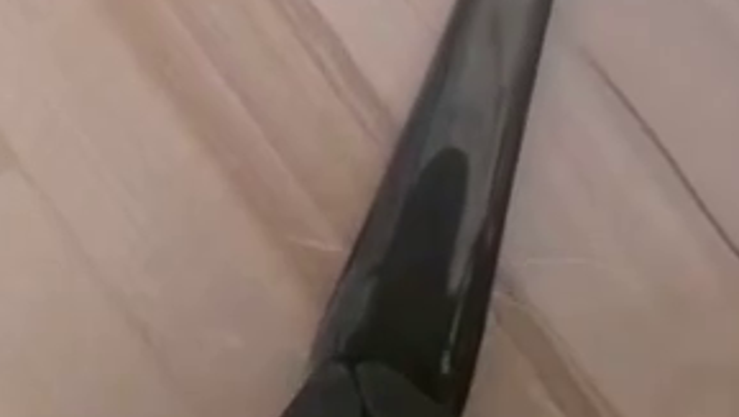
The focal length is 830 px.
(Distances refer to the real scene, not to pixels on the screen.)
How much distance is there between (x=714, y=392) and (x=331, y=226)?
0.182 feet

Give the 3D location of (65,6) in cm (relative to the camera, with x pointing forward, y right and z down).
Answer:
(11.3, -4.2, -2.8)

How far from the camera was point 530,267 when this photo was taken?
0.371 feet

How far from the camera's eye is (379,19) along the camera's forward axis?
0.372ft

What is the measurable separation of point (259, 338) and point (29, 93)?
0.047 m

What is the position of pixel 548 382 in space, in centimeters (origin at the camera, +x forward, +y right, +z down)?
(11.3, 2.4, 2.3)

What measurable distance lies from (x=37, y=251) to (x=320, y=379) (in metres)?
0.047

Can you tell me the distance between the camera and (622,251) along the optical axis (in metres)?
0.113

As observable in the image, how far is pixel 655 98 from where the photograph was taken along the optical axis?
114mm

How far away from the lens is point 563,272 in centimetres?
11.3

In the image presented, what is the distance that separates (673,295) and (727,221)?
0.012 m

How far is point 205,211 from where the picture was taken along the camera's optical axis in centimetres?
11.2

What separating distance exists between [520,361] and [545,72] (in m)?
0.039

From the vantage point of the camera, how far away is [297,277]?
11.2 centimetres

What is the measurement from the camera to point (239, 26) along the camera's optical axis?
0.371ft

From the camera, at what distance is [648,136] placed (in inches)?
4.48

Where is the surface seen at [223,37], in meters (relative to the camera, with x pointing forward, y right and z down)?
(0.113, -0.020, -0.023)
